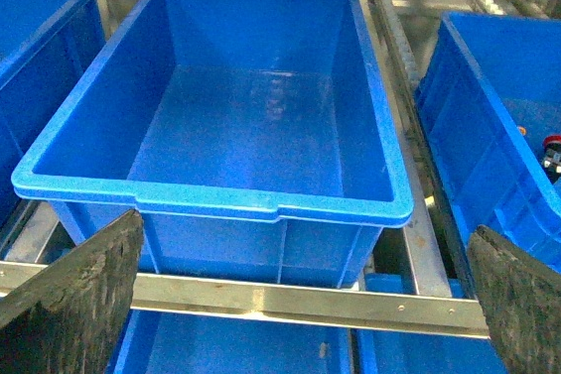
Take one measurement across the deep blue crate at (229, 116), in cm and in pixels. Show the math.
Physical span ≈ 34.7 cm
Edges: (53, 117), (397, 143)
Span in pixels = √((397 − 53)² + (143 − 117)²) = 345 px
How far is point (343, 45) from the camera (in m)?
0.687
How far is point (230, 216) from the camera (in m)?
0.327
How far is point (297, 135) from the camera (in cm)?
64.9
